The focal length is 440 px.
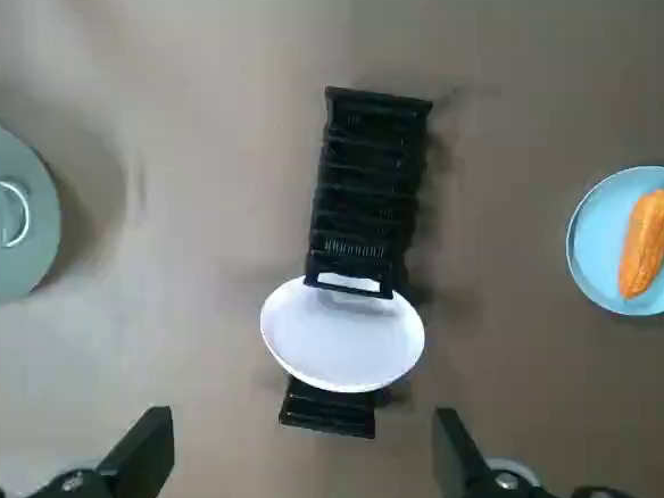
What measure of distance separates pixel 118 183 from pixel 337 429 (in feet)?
1.404

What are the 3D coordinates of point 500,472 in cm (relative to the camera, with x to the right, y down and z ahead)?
(3.8, 5.0, 9.7)

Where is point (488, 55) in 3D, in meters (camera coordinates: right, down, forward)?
(0.193, -0.240, 0.547)

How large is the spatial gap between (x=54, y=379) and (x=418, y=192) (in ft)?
1.894

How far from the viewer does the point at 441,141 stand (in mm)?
561

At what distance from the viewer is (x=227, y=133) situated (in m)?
0.575

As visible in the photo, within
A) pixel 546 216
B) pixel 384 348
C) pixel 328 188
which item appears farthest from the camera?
pixel 546 216

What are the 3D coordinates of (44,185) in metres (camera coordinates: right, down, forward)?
(-0.366, -0.081, 0.557)

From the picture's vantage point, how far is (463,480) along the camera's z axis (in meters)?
0.105

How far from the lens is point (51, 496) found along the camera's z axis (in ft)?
0.297

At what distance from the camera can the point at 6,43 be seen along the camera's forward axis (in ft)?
1.896

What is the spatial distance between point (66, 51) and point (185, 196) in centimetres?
24.3

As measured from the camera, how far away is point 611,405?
0.583 m

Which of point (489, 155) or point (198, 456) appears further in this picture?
point (198, 456)

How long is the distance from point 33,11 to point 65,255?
31.9 centimetres

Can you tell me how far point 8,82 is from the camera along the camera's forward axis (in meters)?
0.583

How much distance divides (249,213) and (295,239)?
6.9 cm

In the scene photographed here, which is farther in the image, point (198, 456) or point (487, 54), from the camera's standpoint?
point (198, 456)

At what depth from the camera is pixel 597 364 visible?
0.578 metres

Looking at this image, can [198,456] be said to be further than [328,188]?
Yes

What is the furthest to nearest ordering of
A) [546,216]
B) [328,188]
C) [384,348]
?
[546,216] > [328,188] > [384,348]

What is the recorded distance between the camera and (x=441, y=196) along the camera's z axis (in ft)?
1.862

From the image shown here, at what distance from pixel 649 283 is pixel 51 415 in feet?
2.714
